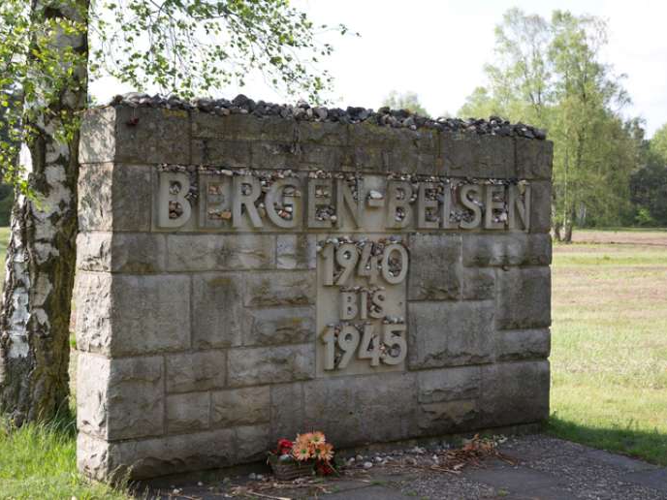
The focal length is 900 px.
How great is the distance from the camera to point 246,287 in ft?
20.3

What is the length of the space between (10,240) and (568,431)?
491 centimetres

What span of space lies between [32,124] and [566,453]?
4.99 meters

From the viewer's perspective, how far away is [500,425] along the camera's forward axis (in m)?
7.44

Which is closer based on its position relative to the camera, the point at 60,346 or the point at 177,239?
the point at 177,239

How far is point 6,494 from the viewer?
5.57 m

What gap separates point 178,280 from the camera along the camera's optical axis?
591 cm

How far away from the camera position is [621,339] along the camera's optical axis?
13.5m

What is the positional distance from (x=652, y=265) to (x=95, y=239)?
28127 millimetres

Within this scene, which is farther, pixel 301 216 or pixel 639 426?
pixel 639 426

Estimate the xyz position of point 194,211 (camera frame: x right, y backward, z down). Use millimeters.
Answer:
(-917, -5966, -253)

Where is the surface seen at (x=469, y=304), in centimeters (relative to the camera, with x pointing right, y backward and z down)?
(109, -724, 44)

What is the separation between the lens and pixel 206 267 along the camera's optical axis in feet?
19.7

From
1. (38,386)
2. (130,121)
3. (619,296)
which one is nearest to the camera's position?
(130,121)

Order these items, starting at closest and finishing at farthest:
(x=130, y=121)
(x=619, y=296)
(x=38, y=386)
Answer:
(x=130, y=121), (x=38, y=386), (x=619, y=296)

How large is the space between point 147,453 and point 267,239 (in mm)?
1624

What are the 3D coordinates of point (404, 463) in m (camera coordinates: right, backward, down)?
(0.52, -6.61, 1.57)

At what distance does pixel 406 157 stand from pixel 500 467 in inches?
95.1

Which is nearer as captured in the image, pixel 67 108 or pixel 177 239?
pixel 177 239

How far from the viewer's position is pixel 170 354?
232 inches

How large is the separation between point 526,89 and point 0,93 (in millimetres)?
43736

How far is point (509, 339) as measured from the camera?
7451 millimetres

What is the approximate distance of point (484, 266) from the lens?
7321 mm
